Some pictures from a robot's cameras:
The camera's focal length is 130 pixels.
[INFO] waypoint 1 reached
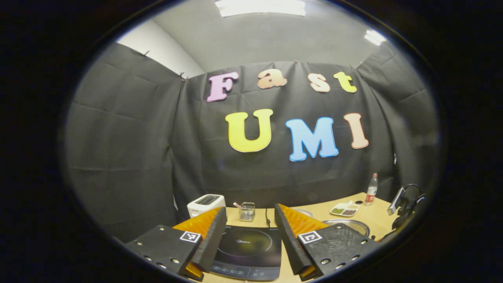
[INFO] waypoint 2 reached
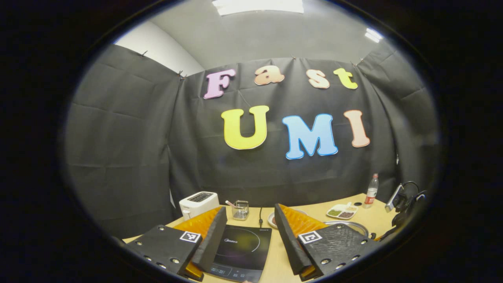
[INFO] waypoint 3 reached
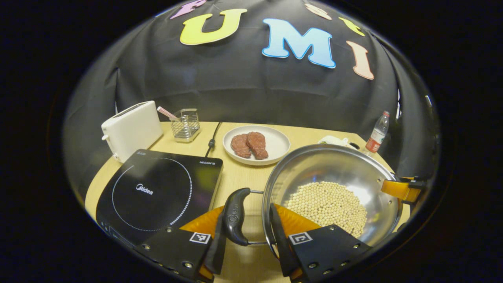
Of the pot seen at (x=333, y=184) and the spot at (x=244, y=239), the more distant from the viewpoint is the pot seen at (x=333, y=184).
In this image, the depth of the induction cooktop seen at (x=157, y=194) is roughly 16 cm.
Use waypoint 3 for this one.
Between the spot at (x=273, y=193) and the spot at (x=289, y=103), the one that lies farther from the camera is the spot at (x=289, y=103).
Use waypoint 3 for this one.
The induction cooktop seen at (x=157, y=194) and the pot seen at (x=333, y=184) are 35 cm apart.
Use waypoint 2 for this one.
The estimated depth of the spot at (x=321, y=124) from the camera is 78 cm.
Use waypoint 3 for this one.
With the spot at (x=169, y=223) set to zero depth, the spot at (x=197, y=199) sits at 5 cm.
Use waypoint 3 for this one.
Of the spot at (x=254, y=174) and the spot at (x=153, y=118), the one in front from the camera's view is the spot at (x=254, y=174).
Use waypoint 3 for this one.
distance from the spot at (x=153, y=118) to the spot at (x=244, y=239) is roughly 52 cm
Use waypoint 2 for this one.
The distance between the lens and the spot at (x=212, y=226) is 9 cm.
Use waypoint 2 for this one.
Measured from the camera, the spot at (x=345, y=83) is 76 cm away.
